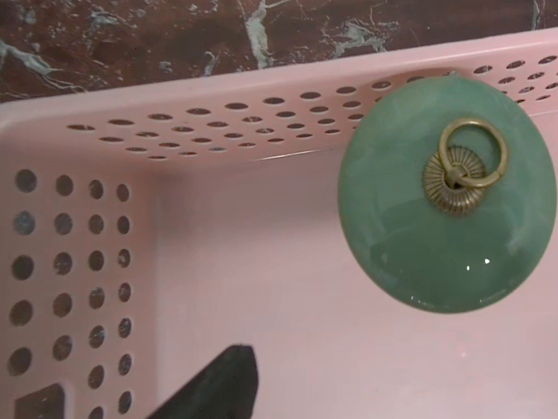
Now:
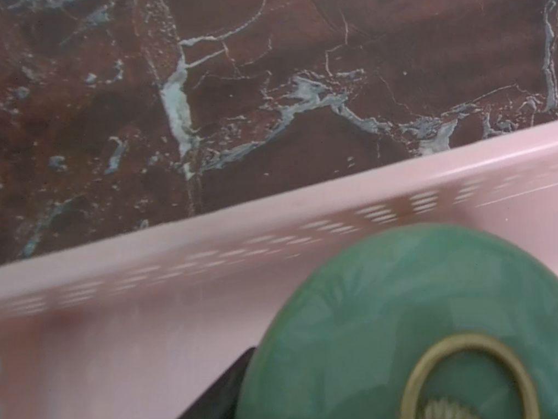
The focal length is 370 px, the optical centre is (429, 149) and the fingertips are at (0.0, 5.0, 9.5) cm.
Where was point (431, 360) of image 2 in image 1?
[454, 125]
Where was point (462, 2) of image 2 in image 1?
out of view
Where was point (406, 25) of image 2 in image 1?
out of view
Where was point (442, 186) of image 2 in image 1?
[459, 64]
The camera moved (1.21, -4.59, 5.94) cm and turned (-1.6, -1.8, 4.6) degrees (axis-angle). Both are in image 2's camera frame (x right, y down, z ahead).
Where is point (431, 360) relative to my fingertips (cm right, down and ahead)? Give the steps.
Match in image 1: (454, 125)
Lens distortion: small
Corrected for the turn = (454, 125) rotated by (1.6, 1.8, -4.6) degrees = (463, 112)
Parallax in y = 112 - 360 = -248 px
Pixels from centre = 112 - 149 = -37 px
Depth = (focal length · move down - pixels from centre · move ahead) / parallax = (370 · (-4.59) - (-37) · 5.94) / (-248) = (-1698.3 - (-219.78)) / (-248) = -1478.52 / (-248) = 6.0 cm
Right of the camera ≈ 0.0 cm
Down from the camera ≈ 3.2 cm
Offset = (right, down, depth) - fingertips = (0.0, 3.2, 6.0) - (0.0, 5.0, 9.5) = (0.0, -1.8, -3.5) cm
Between the fingers? no
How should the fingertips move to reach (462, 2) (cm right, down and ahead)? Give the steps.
Match in image 1: out of view, so can't triangulate
Depth by eye ≈ 18.2 cm
Right of the camera ≈ 1.6 cm
Down from the camera ≈ -6.8 cm
Offset = (right, down, depth) - fingertips = (1.6, -6.8, 18.2) - (0.0, 5.0, 9.5) = (1.6, -11.8, 8.7) cm
Between the fingers? no
